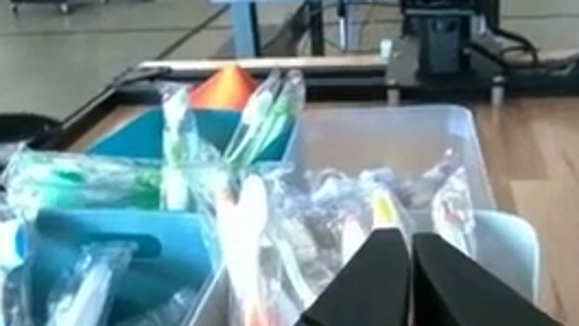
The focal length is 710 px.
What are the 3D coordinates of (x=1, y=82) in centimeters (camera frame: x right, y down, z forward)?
(-140.8, -39.7, 356.8)

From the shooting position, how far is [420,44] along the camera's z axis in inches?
29.01

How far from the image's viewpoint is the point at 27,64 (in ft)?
12.42

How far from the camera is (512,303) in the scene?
79 mm

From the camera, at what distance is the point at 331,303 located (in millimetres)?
80

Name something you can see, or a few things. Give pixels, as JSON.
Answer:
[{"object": "toothbrushes", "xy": [75, 300]}]

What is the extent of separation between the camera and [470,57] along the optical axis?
2.425ft

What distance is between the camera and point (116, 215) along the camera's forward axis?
36.2 centimetres

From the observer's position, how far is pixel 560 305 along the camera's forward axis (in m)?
0.39

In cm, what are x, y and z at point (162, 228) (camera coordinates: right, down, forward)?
(-6.3, 3.3, 36.3)

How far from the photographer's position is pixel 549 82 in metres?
0.68
